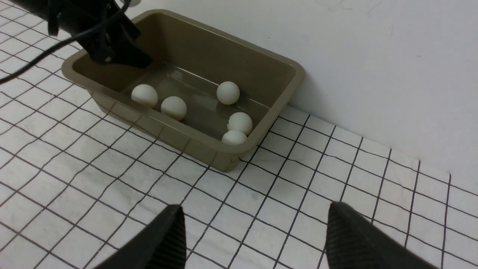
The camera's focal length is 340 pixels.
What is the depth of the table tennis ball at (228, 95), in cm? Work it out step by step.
True size ≈ 3.9 cm
Edge pixels: (228, 81), (228, 104)
Size in the image = 104 − 81 = 23 px
Distance from the camera = focal length × true size / size in the image = 340 × 3.9 / 23 = 57.7 cm
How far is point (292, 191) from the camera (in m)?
0.486
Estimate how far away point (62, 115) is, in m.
0.532
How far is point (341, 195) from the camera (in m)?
0.491
